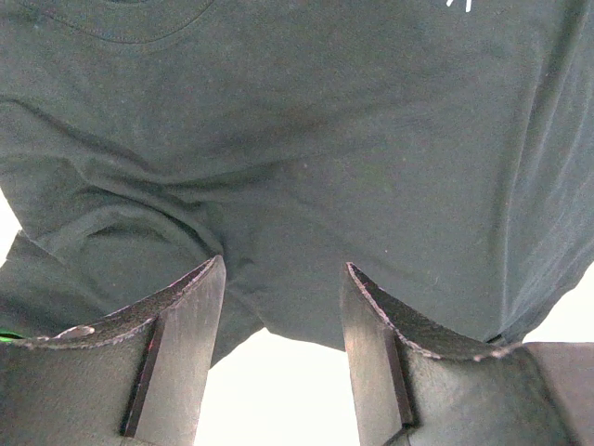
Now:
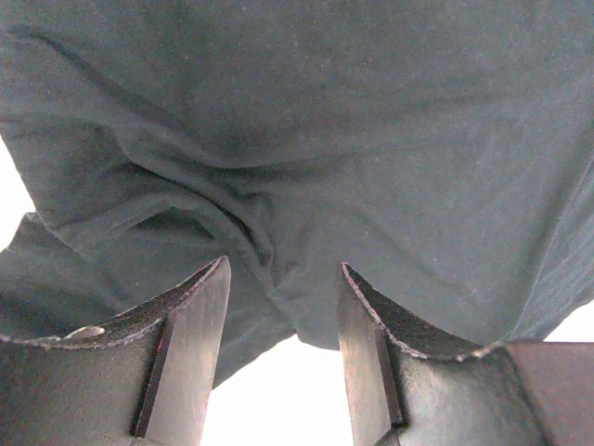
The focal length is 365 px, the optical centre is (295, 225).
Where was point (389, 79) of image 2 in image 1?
[298, 98]
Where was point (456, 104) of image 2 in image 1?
[368, 112]
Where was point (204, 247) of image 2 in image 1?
[166, 250]
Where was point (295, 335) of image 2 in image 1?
[264, 328]
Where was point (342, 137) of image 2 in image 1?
[268, 150]
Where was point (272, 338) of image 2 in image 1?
[245, 331]
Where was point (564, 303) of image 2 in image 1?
[547, 288]
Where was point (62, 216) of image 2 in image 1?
[39, 229]
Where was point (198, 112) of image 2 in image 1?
[140, 142]
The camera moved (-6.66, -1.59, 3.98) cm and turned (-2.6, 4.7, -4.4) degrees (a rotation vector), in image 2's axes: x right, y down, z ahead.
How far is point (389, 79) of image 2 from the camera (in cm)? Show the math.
In image 1: (298, 98)
Lens distortion: small
Corrected for the turn = (298, 98) rotated by (2.6, -4.7, 4.4) degrees = (278, 78)
Parallax in x = 278 - 389 = -111 px
Pixels from centre = 278 - 295 = -17 px
Depth = (focal length * move right - pixels from centre * move ahead) / parallax = (365 * (-6.66) - (-17) * 3.98) / (-111) = (-2430.9 - (-67.66)) / (-111) = -2363.24 / (-111) = 21.3 cm
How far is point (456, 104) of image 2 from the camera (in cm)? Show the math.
In image 1: (368, 112)
Lens distortion: small
Corrected for the turn = (368, 112) rotated by (2.6, -4.7, 4.4) degrees = (347, 100)
Parallax in x = 347 - 456 = -109 px
Pixels from centre = 347 - 295 = 52 px
Depth = (focal length * move right - pixels from centre * move ahead) / parallax = (365 * (-6.66) - 52 * 3.98) / (-109) = (-2430.9 - 206.96) / (-109) = -2637.86 / (-109) = 24.2 cm
